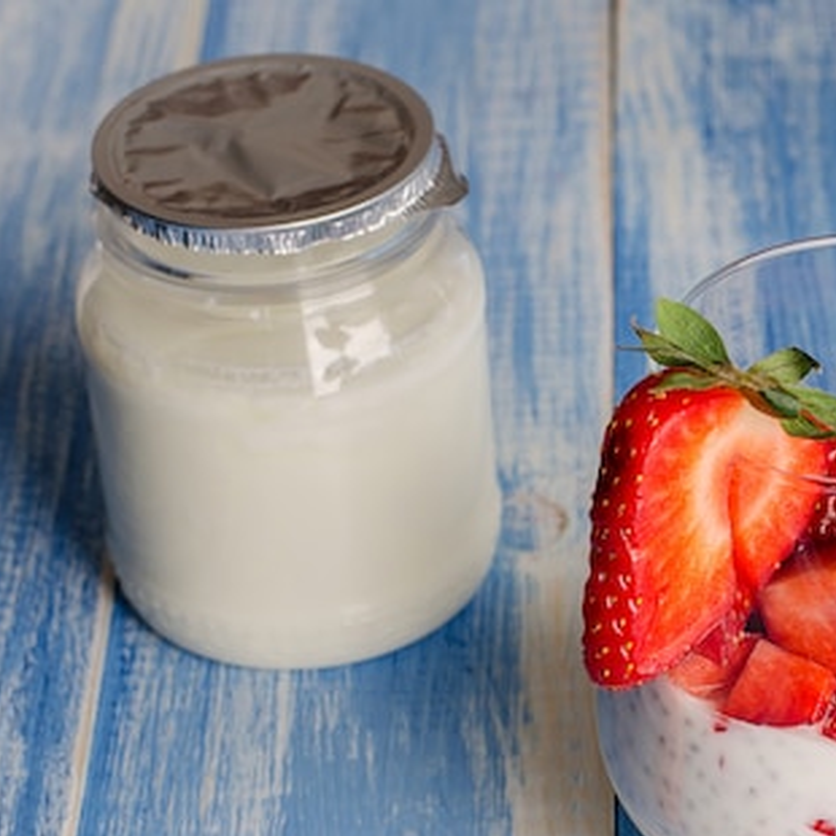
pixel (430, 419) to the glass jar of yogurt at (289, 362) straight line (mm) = 27
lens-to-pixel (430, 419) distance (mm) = 585
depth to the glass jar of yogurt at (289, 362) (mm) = 569
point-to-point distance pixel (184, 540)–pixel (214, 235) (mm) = 64
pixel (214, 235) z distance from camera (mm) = 546
